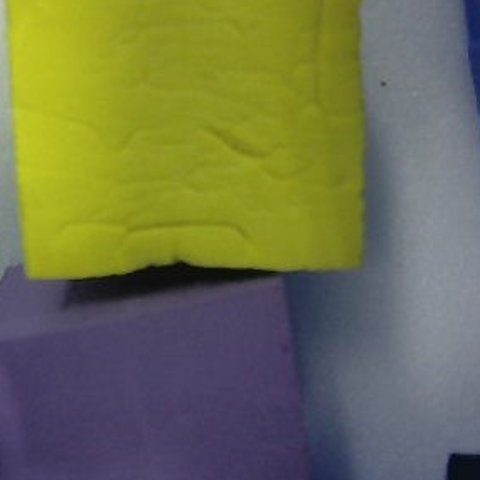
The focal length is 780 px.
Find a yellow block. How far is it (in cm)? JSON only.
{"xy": [187, 103], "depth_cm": 13.1}
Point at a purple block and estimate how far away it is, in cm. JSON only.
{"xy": [145, 440], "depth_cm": 13.8}
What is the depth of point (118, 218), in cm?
13.4
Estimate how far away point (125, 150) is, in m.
0.13
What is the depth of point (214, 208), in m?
0.13
